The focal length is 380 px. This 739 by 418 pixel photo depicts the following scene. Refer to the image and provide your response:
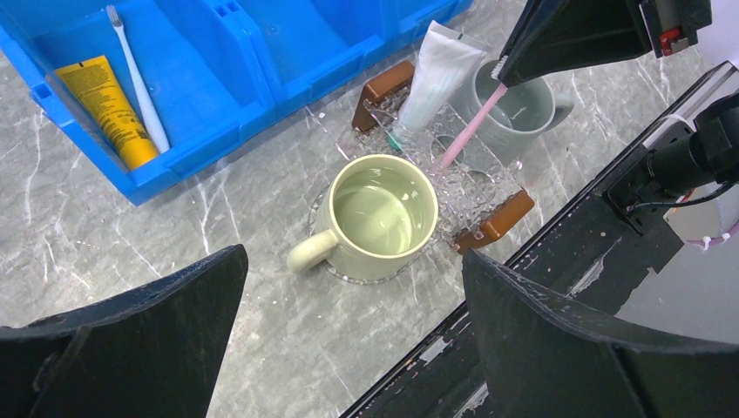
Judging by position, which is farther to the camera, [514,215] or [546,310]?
[514,215]

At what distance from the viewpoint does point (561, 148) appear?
0.480m

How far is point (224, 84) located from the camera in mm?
400

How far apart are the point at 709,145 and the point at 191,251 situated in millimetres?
543

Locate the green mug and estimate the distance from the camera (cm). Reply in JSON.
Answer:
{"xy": [379, 219], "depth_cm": 39.3}

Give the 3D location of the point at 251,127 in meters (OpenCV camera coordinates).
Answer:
(-0.111, -0.080, 0.358)

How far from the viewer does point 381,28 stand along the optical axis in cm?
39.4

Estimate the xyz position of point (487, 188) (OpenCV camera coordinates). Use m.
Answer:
(0.117, -0.022, 0.369)

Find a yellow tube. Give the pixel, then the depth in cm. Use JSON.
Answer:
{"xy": [105, 108], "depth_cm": 34.7}

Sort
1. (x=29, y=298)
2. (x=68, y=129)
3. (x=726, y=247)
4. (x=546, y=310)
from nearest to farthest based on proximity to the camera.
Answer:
(x=546, y=310), (x=68, y=129), (x=29, y=298), (x=726, y=247)

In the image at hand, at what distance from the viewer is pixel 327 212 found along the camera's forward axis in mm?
305

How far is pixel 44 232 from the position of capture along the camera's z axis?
1.087 feet

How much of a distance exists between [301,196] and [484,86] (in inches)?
9.46

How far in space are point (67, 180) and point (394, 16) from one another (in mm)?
359

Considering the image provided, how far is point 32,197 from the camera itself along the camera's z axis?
338 millimetres

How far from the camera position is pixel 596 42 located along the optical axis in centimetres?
21.3

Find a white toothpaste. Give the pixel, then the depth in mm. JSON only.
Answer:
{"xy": [440, 73], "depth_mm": 302}

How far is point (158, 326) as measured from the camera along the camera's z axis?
0.287 feet

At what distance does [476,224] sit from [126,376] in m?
0.316

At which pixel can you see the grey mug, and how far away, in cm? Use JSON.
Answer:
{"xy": [523, 108], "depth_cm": 42.4}

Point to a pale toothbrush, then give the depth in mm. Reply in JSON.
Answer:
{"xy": [140, 83], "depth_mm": 380}

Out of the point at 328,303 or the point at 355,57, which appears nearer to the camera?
the point at 328,303
